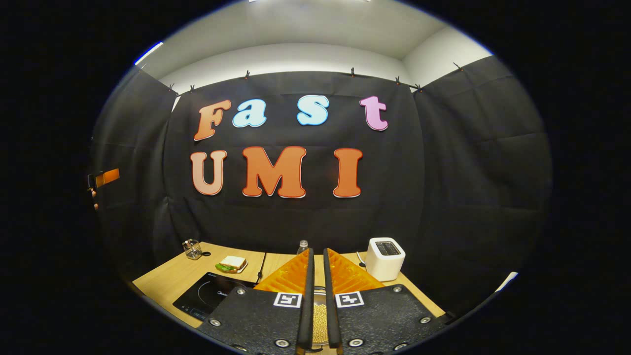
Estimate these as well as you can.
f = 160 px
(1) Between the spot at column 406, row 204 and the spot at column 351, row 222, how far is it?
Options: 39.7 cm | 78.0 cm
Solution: 39.7 cm
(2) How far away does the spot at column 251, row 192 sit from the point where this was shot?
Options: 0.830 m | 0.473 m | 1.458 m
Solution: 0.830 m
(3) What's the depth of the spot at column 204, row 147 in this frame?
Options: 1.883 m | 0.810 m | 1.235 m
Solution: 0.810 m
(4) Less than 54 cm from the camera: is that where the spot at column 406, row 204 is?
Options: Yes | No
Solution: No
